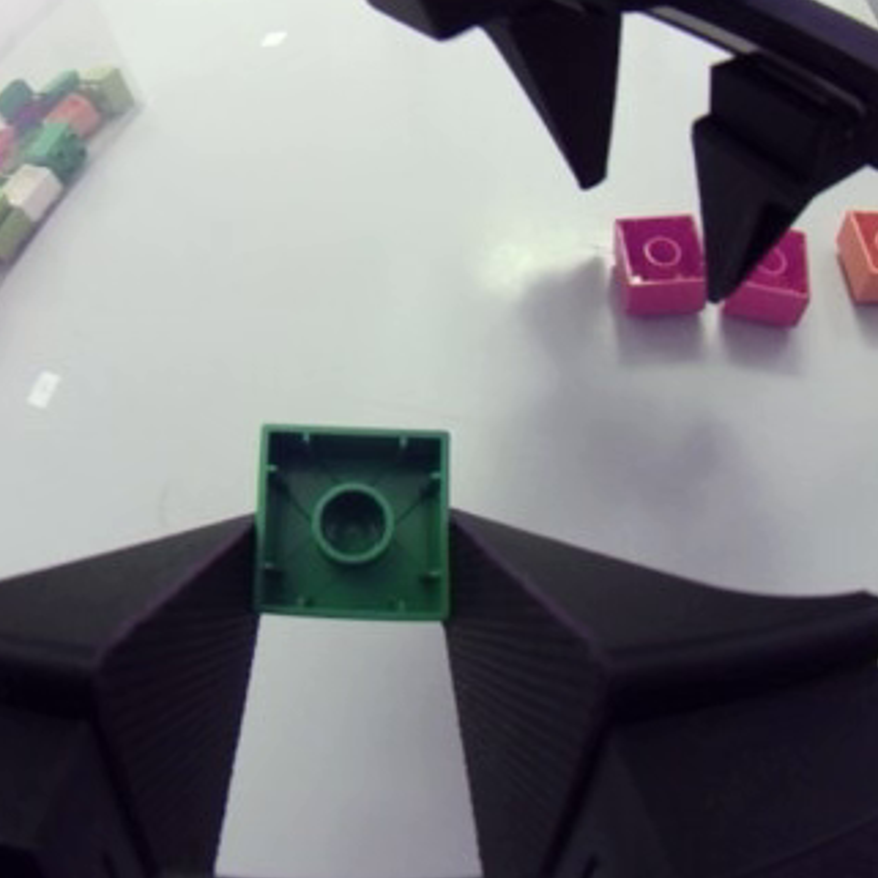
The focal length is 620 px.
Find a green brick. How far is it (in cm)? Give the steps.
Position in the image: (354, 485)
Edges: (351, 430), (351, 616)
Size in pixels = 616 - 430 = 186 px
Physical size ≈ 3.1 cm
Depth = focal length × physical size / size in pixels = 620 × 3.1 / 186 = 10.3 cm
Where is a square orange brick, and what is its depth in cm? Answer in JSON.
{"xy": [876, 239], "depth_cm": 17.1}
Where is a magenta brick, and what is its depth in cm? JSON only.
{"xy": [657, 244], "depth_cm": 20.2}
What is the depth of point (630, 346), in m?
0.208
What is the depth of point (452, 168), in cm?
27.7
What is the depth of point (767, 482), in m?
0.168
